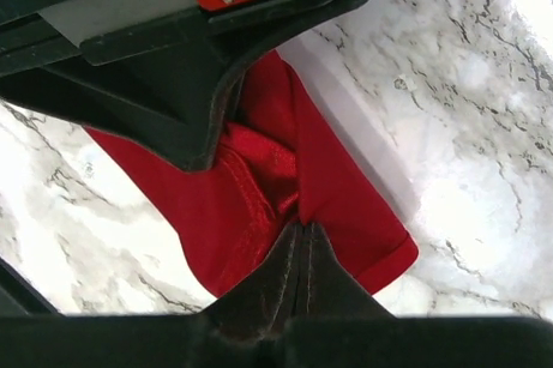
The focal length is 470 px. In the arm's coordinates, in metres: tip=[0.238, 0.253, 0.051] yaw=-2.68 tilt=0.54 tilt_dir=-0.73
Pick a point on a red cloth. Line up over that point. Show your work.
Red cloth: at (282, 169)
Where the gripper would land: (329, 188)
Gap right in the image ≈ -0.012 m
Gap up in the image ≈ 0.016 m
Image right, in the arm's axes = (cos(yaw), sin(yaw)) = (cos(-2.68), sin(-2.68)) = (-0.895, -0.445)
Image up, in the arm's axes = (-sin(yaw), cos(yaw)) = (0.445, -0.895)
Move = gap right × image right + gap up × image up = -0.012 × (-0.895, -0.445) + 0.016 × (0.445, -0.895) = (0.018, -0.009) m
Target = tip + move = (0.238, 0.253) + (0.018, -0.009) = (0.256, 0.244) m
Length of the move = √(0.018² + (-0.009)²) = 0.02012 m
Lined up before moving (within 0.02 m)? 0.02012 ≥ 0.02, so no
